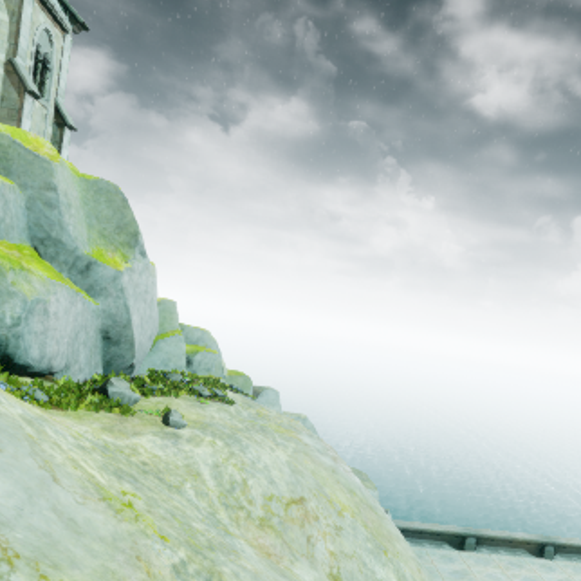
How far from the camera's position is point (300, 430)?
859 inches

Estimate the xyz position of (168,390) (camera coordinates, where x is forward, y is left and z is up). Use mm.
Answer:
(19846, 3919, -3479)

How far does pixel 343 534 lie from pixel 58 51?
84.3ft

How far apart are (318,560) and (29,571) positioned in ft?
31.6

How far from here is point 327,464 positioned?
65.2ft

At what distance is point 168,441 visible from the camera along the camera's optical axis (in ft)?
50.1

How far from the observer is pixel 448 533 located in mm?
23053

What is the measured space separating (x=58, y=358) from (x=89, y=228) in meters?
5.39

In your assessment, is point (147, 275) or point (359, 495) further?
point (147, 275)

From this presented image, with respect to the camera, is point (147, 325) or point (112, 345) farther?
point (147, 325)

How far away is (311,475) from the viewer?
17807mm

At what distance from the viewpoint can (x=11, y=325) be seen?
50.4ft

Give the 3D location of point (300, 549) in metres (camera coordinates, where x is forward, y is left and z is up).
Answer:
(14.40, -0.29, -6.76)

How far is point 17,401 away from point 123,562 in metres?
4.48

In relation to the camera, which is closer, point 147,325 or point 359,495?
point 359,495

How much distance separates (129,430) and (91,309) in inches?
221

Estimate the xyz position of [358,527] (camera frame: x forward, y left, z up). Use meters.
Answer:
(16.97, -2.12, -7.38)

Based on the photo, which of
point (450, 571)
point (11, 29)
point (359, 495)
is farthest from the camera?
point (11, 29)

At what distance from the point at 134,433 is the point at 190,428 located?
1.79 m

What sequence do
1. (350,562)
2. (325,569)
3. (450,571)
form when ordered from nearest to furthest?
(325,569) → (350,562) → (450,571)

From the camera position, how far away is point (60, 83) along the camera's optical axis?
30.5m

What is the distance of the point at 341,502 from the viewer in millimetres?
17613

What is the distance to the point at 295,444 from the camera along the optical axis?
19.9 metres
